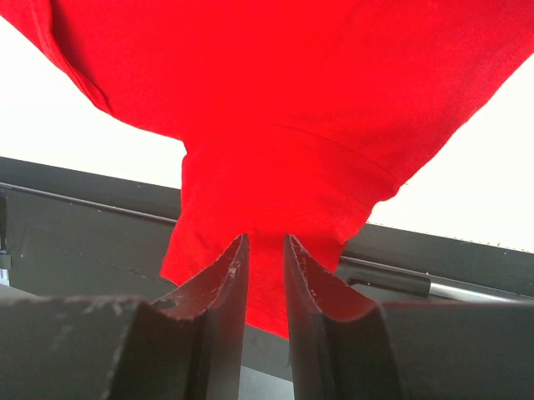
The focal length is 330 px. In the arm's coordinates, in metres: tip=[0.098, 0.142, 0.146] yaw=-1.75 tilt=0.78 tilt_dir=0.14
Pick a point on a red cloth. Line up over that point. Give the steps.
Red cloth: at (304, 107)
Where the gripper would land: (313, 202)
Offset right in the picture ~ -0.008 m
Offset up in the picture ~ 0.077 m
Picture right, in the arm's axes = (cos(yaw), sin(yaw)) = (cos(-1.75), sin(-1.75)) = (-0.178, -0.984)
Picture up, in the arm's axes = (-sin(yaw), cos(yaw)) = (0.984, -0.178)
Move = offset right * picture right + offset up * picture up = -0.008 * (-0.178, -0.984) + 0.077 * (0.984, -0.178) = (0.077, -0.006) m
Goal = tip + move = (0.098, 0.142) + (0.077, -0.006) = (0.175, 0.136) m
Length of the move = sqrt(0.077**2 + (-0.006)**2) = 0.077 m
Already lined up (within 0.02 m)? 0.077 >= 0.02, so no
